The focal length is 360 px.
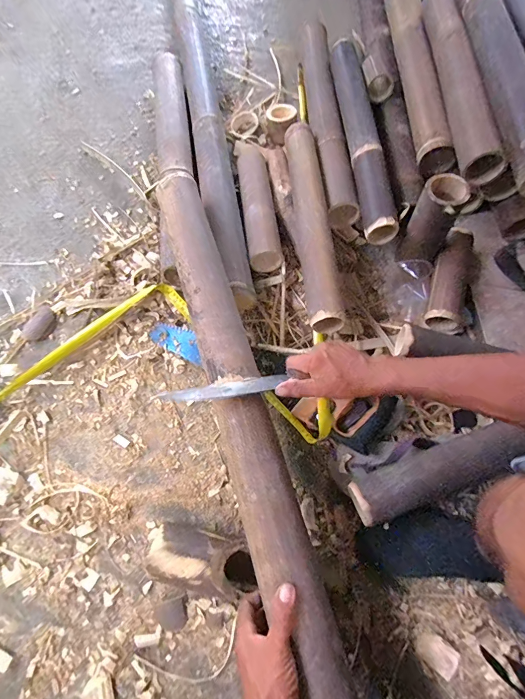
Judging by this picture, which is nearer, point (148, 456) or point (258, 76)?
point (148, 456)

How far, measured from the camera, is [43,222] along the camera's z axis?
806mm

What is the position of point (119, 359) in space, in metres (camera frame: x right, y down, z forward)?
(-0.275, 0.019, 0.685)

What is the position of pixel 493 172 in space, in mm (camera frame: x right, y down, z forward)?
(402, -309, 619)

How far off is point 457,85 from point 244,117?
1.499ft

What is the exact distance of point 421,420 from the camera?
613mm

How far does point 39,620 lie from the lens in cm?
53.7

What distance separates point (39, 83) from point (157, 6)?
43.3cm

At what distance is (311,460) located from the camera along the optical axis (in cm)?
60.5

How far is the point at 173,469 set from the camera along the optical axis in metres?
0.610

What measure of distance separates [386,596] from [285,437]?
27.5 cm

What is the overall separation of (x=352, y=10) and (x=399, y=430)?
3.783 feet

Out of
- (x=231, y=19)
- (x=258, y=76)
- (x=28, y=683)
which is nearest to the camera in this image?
(x=28, y=683)

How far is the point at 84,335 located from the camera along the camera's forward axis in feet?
2.306

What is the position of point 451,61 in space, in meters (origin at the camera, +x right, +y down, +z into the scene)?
(0.374, -0.572, 0.704)

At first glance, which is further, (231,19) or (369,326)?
(231,19)

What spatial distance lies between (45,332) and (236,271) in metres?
0.400

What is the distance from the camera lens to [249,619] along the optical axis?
1.405 ft

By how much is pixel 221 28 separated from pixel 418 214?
932 millimetres

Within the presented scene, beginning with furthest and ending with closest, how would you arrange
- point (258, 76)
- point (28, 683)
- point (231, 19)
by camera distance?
point (231, 19) > point (258, 76) > point (28, 683)

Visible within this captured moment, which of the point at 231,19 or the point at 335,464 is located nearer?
the point at 335,464

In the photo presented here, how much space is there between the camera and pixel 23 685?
0.510 meters

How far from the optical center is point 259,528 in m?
0.438
